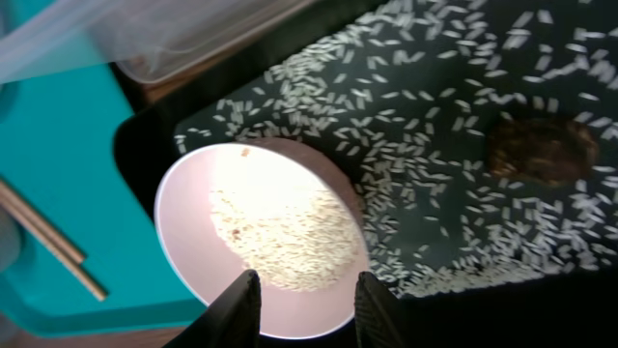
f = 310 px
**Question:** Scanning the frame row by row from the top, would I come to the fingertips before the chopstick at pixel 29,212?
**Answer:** No.

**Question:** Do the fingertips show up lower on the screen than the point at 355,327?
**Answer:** No.

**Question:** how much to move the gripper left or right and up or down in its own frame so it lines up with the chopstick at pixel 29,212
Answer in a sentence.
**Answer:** It's 247 mm to the left and 75 mm down in the gripper's frame.

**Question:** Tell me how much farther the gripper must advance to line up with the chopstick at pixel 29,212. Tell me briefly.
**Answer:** 162 mm along the approach axis.

